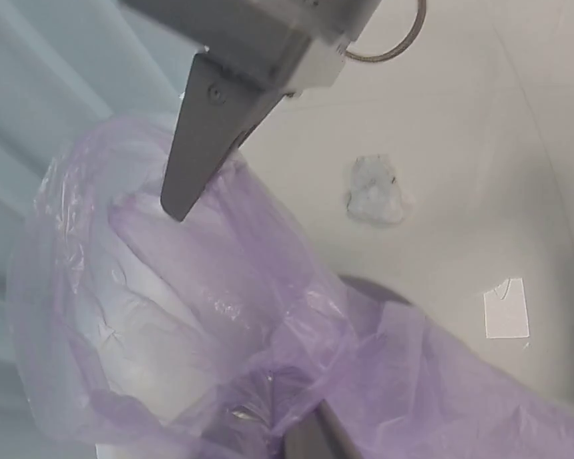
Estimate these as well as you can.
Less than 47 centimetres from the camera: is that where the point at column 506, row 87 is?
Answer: no
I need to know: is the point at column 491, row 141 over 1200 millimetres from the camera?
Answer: no
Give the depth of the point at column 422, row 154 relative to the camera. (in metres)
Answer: 0.606 metres
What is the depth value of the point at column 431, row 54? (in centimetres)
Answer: 70.7 centimetres
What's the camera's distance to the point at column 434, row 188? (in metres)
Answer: 0.569 metres
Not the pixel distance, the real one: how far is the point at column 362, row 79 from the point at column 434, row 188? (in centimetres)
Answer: 32.9 centimetres
